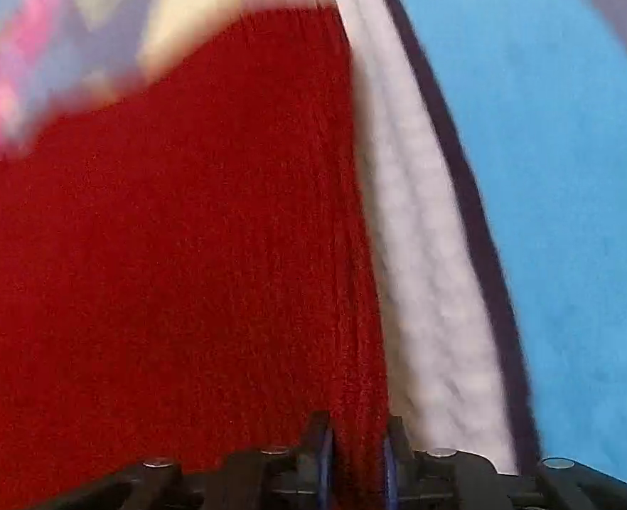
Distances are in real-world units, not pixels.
The spot at pixel (517, 434) and the spot at pixel (623, 399) are 4.1 cm apart.
The spot at pixel (345, 159) and the spot at pixel (580, 315) are 10.9 cm apart.
The spot at pixel (13, 89) and the spot at pixel (534, 82) are 57.8 cm apart.
From the viewpoint of this photo, the spot at pixel (13, 89) is 55.3 cm away.
Comparing the spot at pixel (345, 159) with the spot at pixel (517, 434), the object at greater depth is the spot at pixel (345, 159).
In this image, the depth of the spot at pixel (223, 82) is roughly 24.8 cm.
The spot at pixel (534, 82) is at a depth of 24.2 cm.
